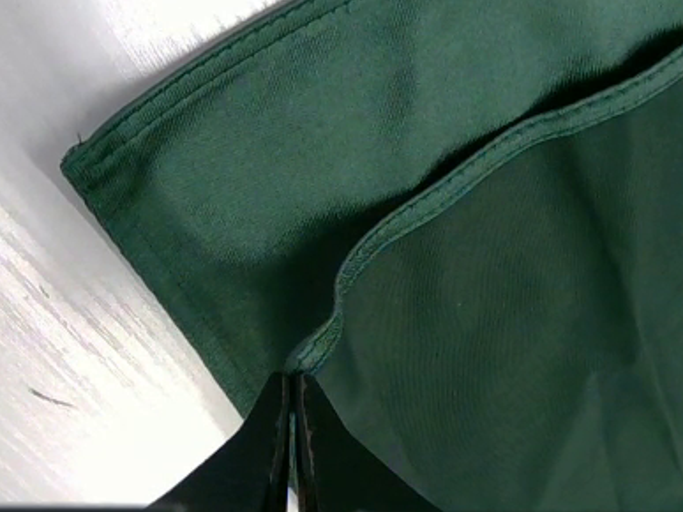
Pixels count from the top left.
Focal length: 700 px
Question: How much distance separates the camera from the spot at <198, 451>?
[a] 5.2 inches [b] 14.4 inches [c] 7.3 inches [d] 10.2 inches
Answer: [c] 7.3 inches

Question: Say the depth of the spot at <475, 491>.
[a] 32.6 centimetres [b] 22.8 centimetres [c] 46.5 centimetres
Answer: [b] 22.8 centimetres

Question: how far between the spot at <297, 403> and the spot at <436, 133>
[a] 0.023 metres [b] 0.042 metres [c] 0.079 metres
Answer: [c] 0.079 metres

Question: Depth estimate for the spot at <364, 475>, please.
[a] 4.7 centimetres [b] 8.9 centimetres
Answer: [b] 8.9 centimetres

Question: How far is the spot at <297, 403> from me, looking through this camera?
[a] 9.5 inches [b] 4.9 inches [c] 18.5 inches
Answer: [b] 4.9 inches

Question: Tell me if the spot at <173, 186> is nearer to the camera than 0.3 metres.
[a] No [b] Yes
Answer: [b] Yes

